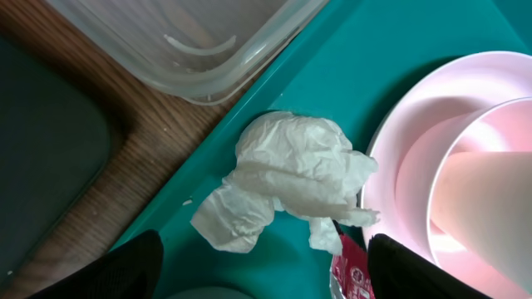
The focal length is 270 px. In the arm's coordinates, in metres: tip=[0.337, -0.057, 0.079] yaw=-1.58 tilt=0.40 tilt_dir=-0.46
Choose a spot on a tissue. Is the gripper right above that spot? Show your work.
Tissue: pixel (300, 174)
Going straight down, the gripper lands at: (248, 205)
Offset right in the image ≈ 0.025 m
Offset up in the image ≈ 0.018 m
Image right, in the arm's axes = (cos(yaw), sin(yaw)) = (cos(-1.58), sin(-1.58)) = (-0.009, -1.000)
Image up, in the arm's axes = (-sin(yaw), cos(yaw)) = (1.000, -0.009)
Move = offset right × image right + offset up × image up = 0.025 × (-0.009, -1.000) + 0.018 × (1.000, -0.009) = (0.018, -0.025) m
Target = tip + move = (0.337, -0.057) + (0.018, -0.025) = (0.355, -0.082) m
Length of the move = √(0.018² + (-0.025)²) = 0.031 m
Lined up (within 0.02 m)? 0.031 ≥ 0.02, so no
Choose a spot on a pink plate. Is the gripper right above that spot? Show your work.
Pink plate: pixel (485, 79)
Going straight down, the gripper lands at: (248, 205)
Offset right in the image ≈ 0.162 m
Offset up in the image ≈ 0.075 m
Image right, in the arm's axes = (cos(yaw), sin(yaw)) = (cos(-1.58), sin(-1.58)) = (-0.009, -1.000)
Image up, in the arm's axes = (-sin(yaw), cos(yaw)) = (1.000, -0.009)
Move = offset right × image right + offset up × image up = 0.162 × (-0.009, -1.000) + 0.075 × (1.000, -0.009) = (0.074, -0.163) m
Target = tip + move = (0.337, -0.057) + (0.074, -0.163) = (0.411, -0.220) m
Length of the move = √(0.074² + (-0.163)²) = 0.179 m
Lined up (within 0.02 m)? 0.179 ≥ 0.02, so no
